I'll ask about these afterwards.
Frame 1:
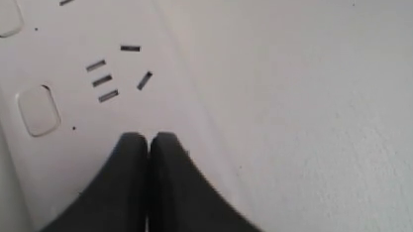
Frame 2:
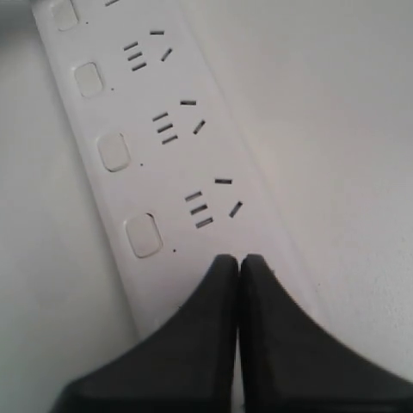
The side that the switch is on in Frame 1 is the left.
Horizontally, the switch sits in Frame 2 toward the left.
